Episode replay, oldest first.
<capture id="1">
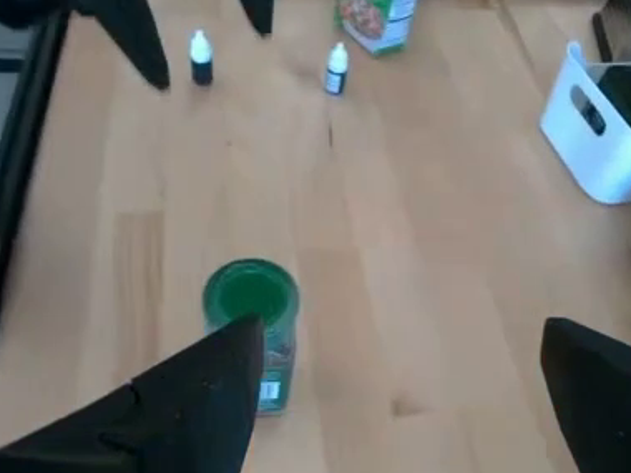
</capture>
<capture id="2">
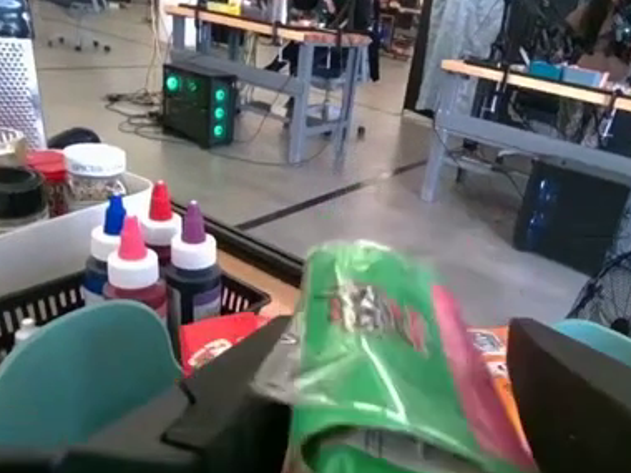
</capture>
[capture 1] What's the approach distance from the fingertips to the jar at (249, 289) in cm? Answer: 13.4
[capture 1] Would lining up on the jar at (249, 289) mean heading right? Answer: No
